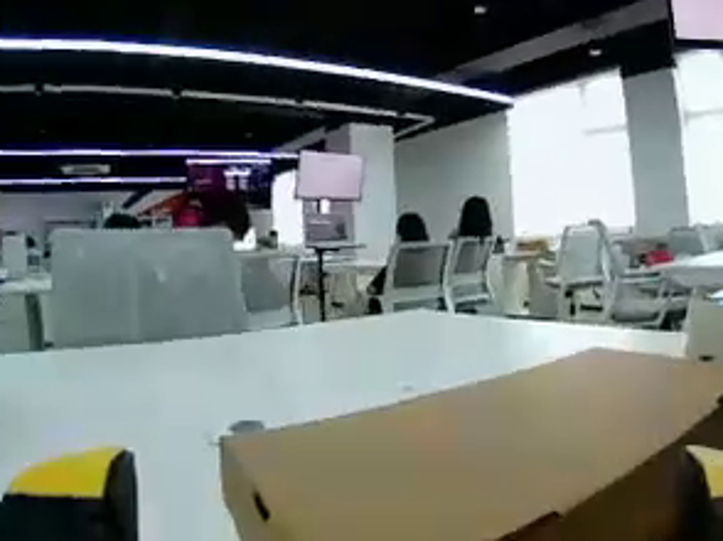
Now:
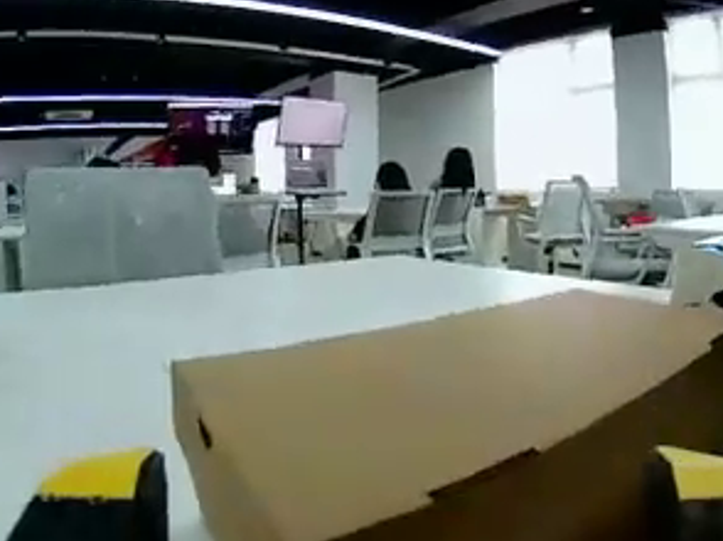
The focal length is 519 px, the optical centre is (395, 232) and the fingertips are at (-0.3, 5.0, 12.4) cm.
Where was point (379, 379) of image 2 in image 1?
[423, 452]
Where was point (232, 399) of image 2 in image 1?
[283, 472]
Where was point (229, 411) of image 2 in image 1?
[282, 483]
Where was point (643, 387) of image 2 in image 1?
[659, 447]
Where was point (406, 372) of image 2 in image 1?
[447, 444]
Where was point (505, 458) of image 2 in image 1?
[529, 522]
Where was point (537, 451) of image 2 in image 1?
[559, 514]
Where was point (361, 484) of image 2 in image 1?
out of view
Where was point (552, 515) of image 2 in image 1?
out of view
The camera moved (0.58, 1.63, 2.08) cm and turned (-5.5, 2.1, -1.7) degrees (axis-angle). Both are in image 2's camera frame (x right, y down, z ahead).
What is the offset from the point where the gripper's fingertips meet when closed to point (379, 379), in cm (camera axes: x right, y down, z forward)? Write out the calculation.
Same point in image 1: (423, 452)
Lens distortion: too large to triangulate
Estimated depth ≈ 20.6 cm
Right of the camera ≈ -0.6 cm
Down from the camera ≈ 6.0 cm
Offset = (right, down, depth) - fingertips = (-0.6, 6.0, 20.6) - (-0.3, 5.0, 12.4) = (-0.3, 1.0, 8.2) cm
Between the fingers? no
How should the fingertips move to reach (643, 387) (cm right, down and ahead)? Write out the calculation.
Same point in image 1: (659, 447)
Lens distortion: too large to triangulate
Estimated depth ≈ 17.9 cm
Right of the camera ≈ 9.6 cm
Down from the camera ≈ 6.0 cm
Offset = (right, down, depth) - fingertips = (9.6, 6.0, 17.9) - (-0.3, 5.0, 12.4) = (9.9, 1.0, 5.5) cm
Between the fingers? no
